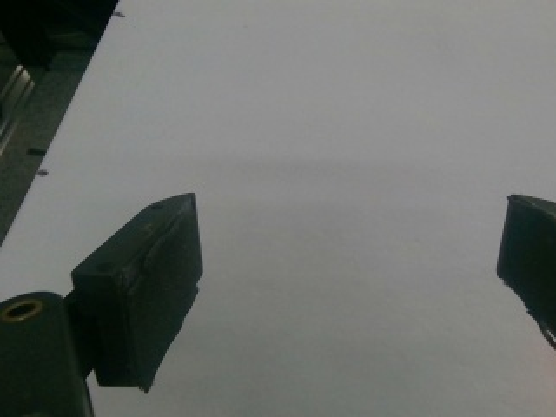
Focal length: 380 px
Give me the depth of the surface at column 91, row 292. 2.6 in
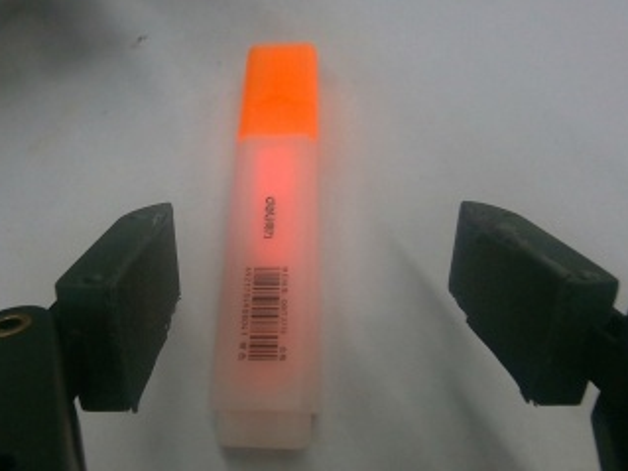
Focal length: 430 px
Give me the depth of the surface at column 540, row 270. 2.9 in
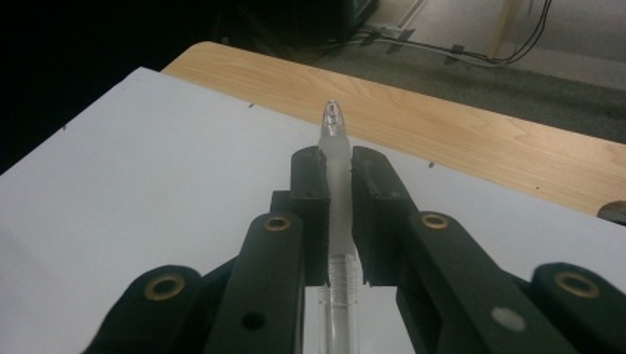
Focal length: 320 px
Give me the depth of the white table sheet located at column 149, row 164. 12.9 in
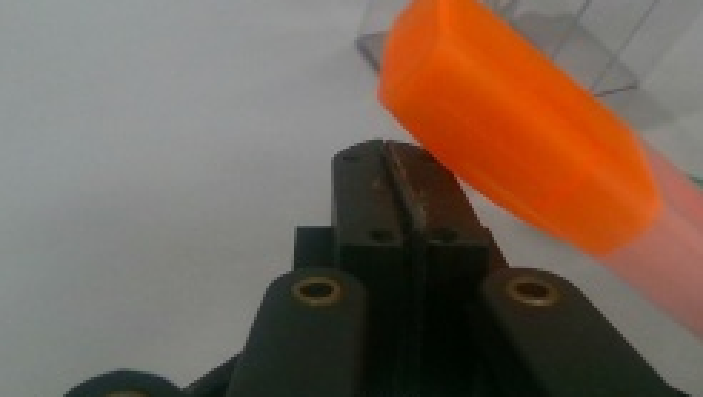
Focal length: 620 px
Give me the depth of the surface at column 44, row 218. 6.5 in
